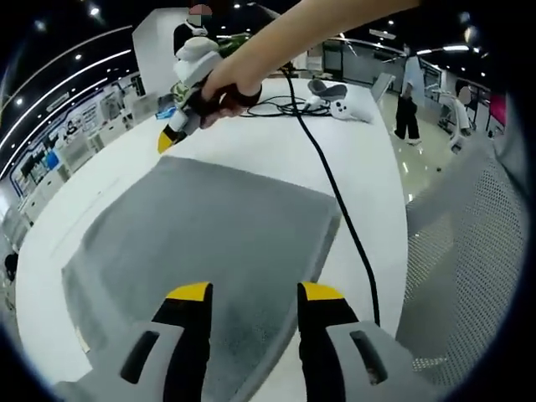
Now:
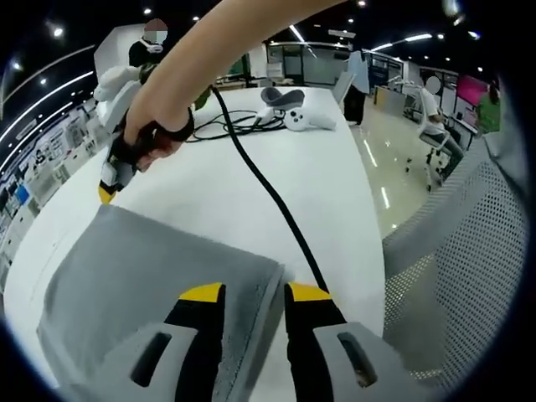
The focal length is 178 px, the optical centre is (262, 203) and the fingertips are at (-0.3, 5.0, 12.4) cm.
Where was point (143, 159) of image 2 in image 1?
[213, 114]
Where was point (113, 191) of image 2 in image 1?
[175, 138]
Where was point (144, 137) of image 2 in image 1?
[217, 97]
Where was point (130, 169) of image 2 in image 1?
[198, 120]
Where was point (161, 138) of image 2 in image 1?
[230, 101]
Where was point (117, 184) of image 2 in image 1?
[182, 132]
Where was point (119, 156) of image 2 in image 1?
[193, 106]
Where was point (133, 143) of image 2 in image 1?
[208, 99]
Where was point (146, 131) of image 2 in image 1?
[220, 92]
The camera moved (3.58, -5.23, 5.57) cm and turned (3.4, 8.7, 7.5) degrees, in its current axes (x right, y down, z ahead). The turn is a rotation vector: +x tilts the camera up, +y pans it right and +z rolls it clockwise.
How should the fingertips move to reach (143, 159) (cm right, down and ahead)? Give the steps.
Match in image 1: (213, 114)
Lens distortion: too large to triangulate
Depth by eye ≈ 17.9 cm
Right of the camera ≈ -14.6 cm
Down from the camera ≈ -5.4 cm
From the fingertips = (right, down, depth) − fingertips = (-14.6, -5.4, 17.9) − (-0.3, 5.0, 12.4) = (-14.3, -10.4, 5.5) cm
Between the fingers? no
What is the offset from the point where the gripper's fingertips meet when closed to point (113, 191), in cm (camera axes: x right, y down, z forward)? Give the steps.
Match in image 1: (175, 138)
Lens distortion: too large to triangulate
Depth by eye ≈ 18.7 cm
Right of the camera ≈ -21.2 cm
Down from the camera ≈ -1.8 cm
From the fingertips = (right, down, depth) − fingertips = (-21.2, -1.8, 18.7) − (-0.3, 5.0, 12.4) = (-20.9, -6.8, 6.3) cm
Between the fingers? no
